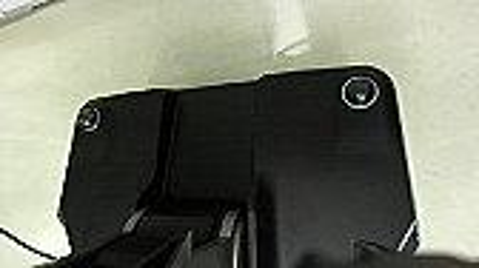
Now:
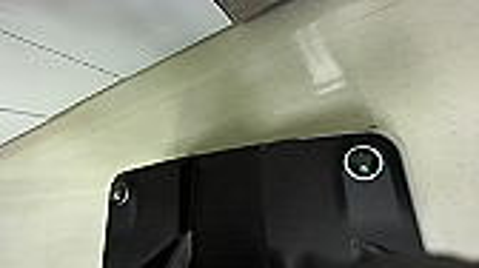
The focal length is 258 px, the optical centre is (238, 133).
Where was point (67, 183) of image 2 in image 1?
[13, 128]
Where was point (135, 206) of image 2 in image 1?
[107, 134]
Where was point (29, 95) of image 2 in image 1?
out of view
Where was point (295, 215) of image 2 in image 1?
[286, 141]
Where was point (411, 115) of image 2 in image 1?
hidden
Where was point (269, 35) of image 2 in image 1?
out of view
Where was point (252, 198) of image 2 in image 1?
[240, 130]
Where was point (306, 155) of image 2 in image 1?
[303, 85]
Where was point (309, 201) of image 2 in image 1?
[302, 128]
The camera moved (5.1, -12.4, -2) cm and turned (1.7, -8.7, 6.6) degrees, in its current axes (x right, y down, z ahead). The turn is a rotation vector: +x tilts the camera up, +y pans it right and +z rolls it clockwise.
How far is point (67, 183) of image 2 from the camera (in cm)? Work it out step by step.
Same point in image 1: (13, 128)
Lens distortion: small
Without the rotation = (13, 128) rotated by (-1.7, 8.7, -6.6) degrees = (75, 157)
Shift in y = 157 − 183 = -26 px
Pixels from centre = 157 − 133 = 24 px
Depth = (focal length × move down − pixels from centre × move ahead) / shift = (258 × (-12.4) − 24 × (-2)) / (-26) = (-3199.2 − (-48)) / (-26) = -3151.2 / (-26) = 121.2 cm
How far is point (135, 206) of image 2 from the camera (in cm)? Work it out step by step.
Same point in image 1: (107, 134)
Lens distortion: small
Without the rotation = (107, 134) rotated by (-1.7, 8.7, -6.6) degrees = (154, 153)
Shift in y = 153 − 206 = -53 px
Pixels from centre = 153 − 133 = 20 px
Depth = (focal length × move down − pixels from centre × move ahead) / shift = (258 × (-12.4) − 20 × (-2)) / (-53) = (-3199.2 − (-40)) / (-53) = -3159.2 / (-53) = 59.6 cm
